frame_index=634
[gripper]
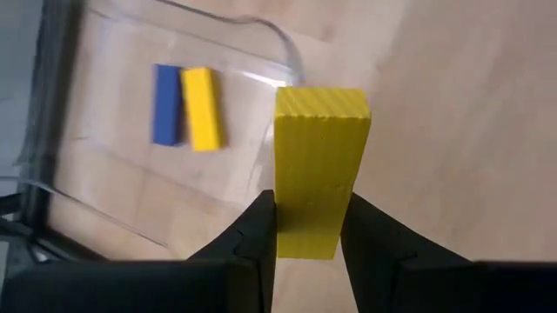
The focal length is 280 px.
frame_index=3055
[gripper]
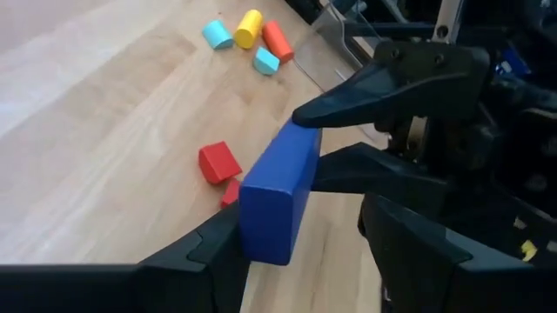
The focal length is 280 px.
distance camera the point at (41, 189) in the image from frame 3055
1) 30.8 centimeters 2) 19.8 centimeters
2)

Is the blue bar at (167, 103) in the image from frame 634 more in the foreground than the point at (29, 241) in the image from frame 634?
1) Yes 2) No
1)

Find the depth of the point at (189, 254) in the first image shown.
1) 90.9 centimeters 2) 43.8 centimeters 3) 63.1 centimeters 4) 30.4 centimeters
4)

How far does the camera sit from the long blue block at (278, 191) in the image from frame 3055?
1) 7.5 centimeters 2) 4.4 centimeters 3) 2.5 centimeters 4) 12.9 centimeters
1)

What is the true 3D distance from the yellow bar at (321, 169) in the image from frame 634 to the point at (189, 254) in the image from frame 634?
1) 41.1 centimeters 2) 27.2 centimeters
2)

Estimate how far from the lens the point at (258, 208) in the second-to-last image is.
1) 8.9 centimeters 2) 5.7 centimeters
1)

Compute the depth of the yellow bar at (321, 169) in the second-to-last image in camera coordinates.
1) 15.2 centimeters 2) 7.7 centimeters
2)

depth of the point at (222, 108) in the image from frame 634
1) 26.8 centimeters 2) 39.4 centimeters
1)

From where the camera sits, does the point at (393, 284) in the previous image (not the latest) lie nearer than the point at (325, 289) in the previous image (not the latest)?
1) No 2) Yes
2)

